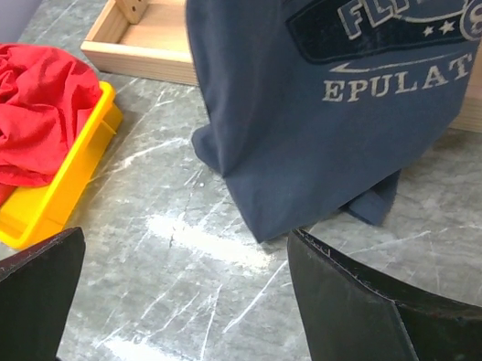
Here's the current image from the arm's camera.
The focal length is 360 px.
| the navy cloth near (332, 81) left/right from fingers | right by 11 cm |
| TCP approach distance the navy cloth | 16 cm |
